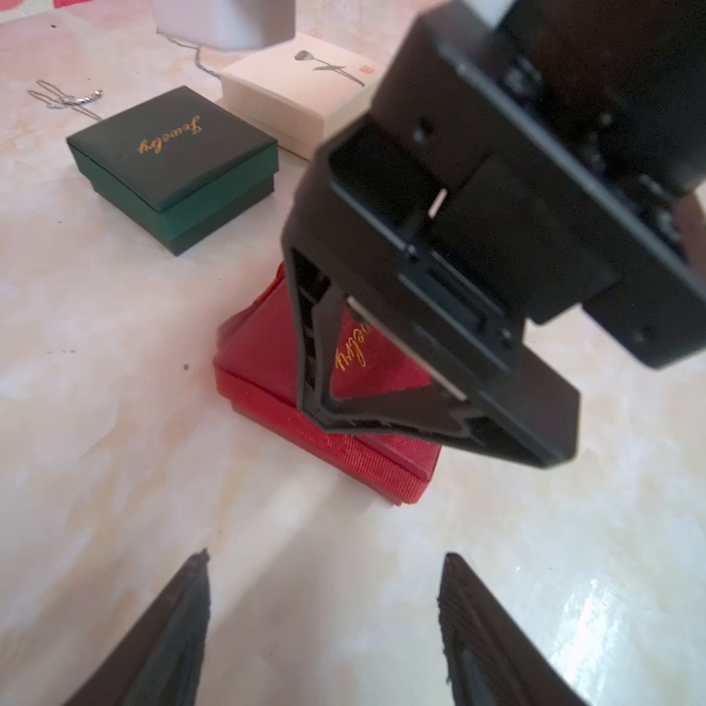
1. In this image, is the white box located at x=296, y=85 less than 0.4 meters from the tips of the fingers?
Yep
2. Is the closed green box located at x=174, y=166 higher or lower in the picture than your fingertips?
Higher
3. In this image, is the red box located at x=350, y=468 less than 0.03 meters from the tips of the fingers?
Nope
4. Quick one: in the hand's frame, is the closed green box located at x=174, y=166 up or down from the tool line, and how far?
Up: 0.072 meters
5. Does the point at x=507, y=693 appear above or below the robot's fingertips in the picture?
Below
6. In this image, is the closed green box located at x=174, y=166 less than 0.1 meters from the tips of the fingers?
Nope
